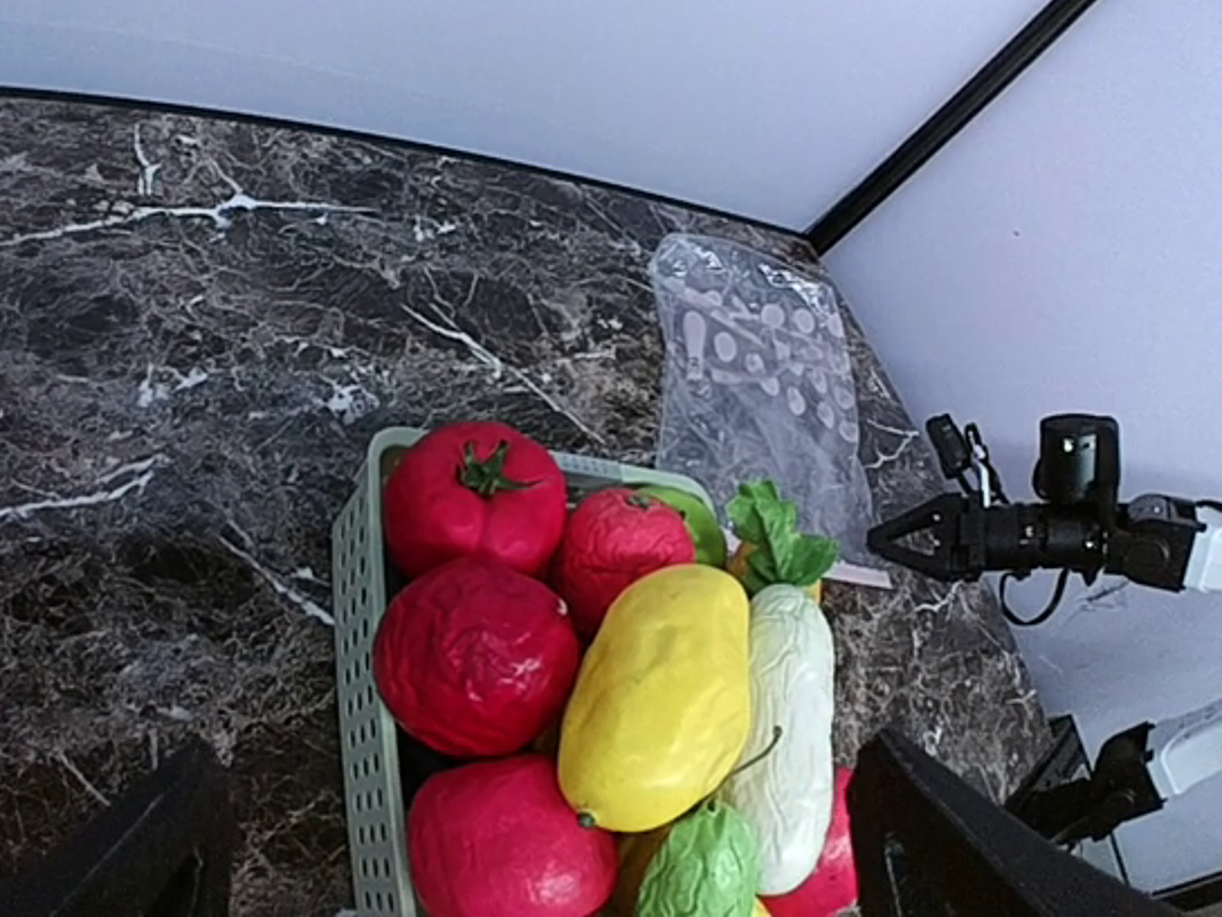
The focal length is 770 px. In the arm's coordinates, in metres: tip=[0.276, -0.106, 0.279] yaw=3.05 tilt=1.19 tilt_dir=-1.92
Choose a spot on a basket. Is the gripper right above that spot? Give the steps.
Basket: pixel (369, 848)
Where the gripper would land: (209, 854)
Error right in the picture ≈ 0.061 m
Error up in the picture ≈ 0.012 m
Picture right, in the arm's axes = (cos(yaw), sin(yaw)) = (cos(3.05), sin(3.05)) = (-0.996, 0.091)
Picture up, in the arm's axes = (-sin(yaw), cos(yaw)) = (-0.091, -0.996)
Move = error right * picture right + error up * picture up = 0.061 * (-0.996, 0.091) + 0.012 * (-0.091, -0.996) = (-0.062, -0.006) m
Target = tip + move = (0.276, -0.106) + (-0.062, -0.006) = (0.214, -0.112) m
Length of the move = sqrt((-0.062)^2 + (-0.006)^2) = 0.062 m
Lined up (within 0.02 m)? 0.062 >= 0.02, so no
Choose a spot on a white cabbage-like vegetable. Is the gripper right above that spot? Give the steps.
White cabbage-like vegetable: pixel (782, 794)
Where the gripper would land: (209, 854)
Error right in the picture ≈ 0.168 m
Error up in the picture ≈ 0.022 m
Picture right, in the arm's axes = (cos(yaw), sin(yaw)) = (cos(3.05), sin(3.05)) = (-0.996, 0.091)
Picture up, in the arm's axes = (-sin(yaw), cos(yaw)) = (-0.091, -0.996)
Move = error right * picture right + error up * picture up = 0.168 * (-0.996, 0.091) + 0.022 * (-0.091, -0.996) = (-0.169, -0.007) m
Target = tip + move = (0.276, -0.106) + (-0.169, -0.007) = (0.107, -0.113) m
Length of the move = sqrt((-0.169)^2 + (-0.007)^2) = 0.169 m
Lined up (within 0.02 m)? 0.169 >= 0.02, so no
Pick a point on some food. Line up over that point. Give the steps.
Food: pixel (479, 652)
Where the gripper would land: (209, 854)
Error right in the picture ≈ 0.055 m
Error up in the picture ≈ 0.069 m
Picture right, in the arm's axes = (cos(yaw), sin(yaw)) = (cos(3.05), sin(3.05)) = (-0.996, 0.091)
Picture up, in the arm's axes = (-sin(yaw), cos(yaw)) = (-0.091, -0.996)
Move = error right * picture right + error up * picture up = 0.055 * (-0.996, 0.091) + 0.069 * (-0.091, -0.996) = (-0.061, -0.064) m
Target = tip + move = (0.276, -0.106) + (-0.061, -0.064) = (0.215, -0.170) m
Length of the move = sqrt((-0.061)^2 + (-0.064)^2) = 0.088 m
Already lined up (within 0.02 m)? 0.088 >= 0.02, so no
